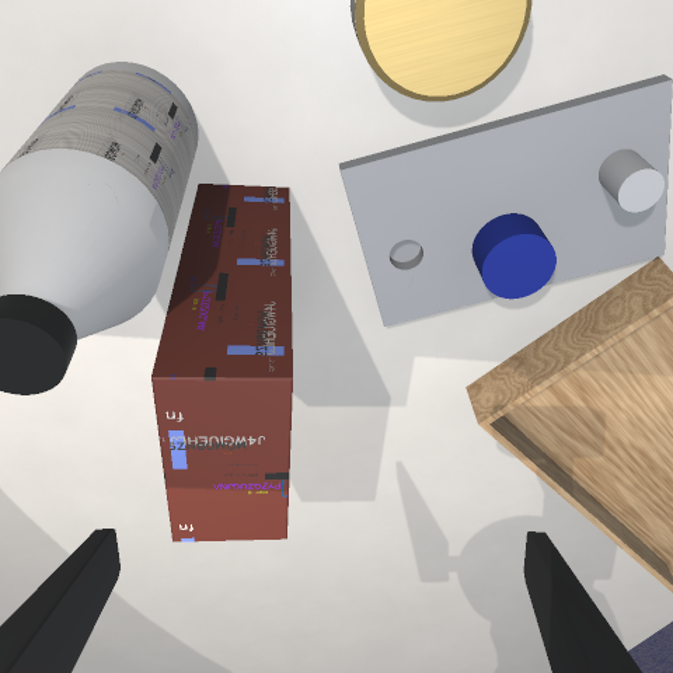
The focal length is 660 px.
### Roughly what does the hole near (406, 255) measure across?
roughly 22 millimeters

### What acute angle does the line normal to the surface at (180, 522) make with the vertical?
roughly 0 deg

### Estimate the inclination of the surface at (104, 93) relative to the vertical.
roughly 0 deg

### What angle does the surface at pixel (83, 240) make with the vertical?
roughly 28 deg

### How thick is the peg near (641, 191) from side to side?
roughly 26 millimeters

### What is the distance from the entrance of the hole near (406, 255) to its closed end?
roughly 10 millimeters

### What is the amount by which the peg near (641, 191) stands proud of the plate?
roughly 29 millimeters

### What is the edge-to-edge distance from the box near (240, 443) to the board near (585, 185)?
roughly 32 millimeters

